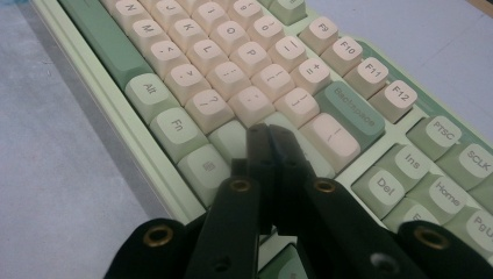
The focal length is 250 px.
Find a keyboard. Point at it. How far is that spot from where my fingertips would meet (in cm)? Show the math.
Where the fingertips would meet: pixel (265, 154), depth ≈ 11.2 cm
Keyboard: pixel (233, 74), depth ≈ 12.7 cm
Ahead = object depth - fingertip depth = 12.7 - 11.2 = 1.5 cm
Right of the fingertips ≈ -1.5 cm
Down from the fingertips ≈ -3.9 cm
Total distance = √(ahead² + right² + down²) = √(1.5² + (-1.5)² + (-3.9)²) = 4.4 cm
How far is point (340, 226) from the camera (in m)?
0.057
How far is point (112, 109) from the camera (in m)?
0.118
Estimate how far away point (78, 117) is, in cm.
13.4
